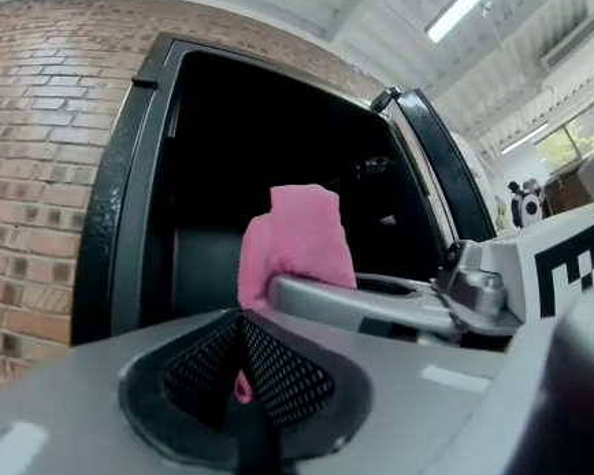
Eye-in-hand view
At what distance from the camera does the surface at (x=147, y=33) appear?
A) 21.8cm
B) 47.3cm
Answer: B)
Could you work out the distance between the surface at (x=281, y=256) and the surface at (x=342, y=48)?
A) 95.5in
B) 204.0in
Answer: A)
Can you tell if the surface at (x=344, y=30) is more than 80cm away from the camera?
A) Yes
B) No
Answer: A)
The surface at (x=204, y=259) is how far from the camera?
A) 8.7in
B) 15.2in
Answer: B)
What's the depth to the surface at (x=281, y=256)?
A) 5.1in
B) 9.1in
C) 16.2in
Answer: A)
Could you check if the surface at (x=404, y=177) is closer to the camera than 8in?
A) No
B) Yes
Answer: A)
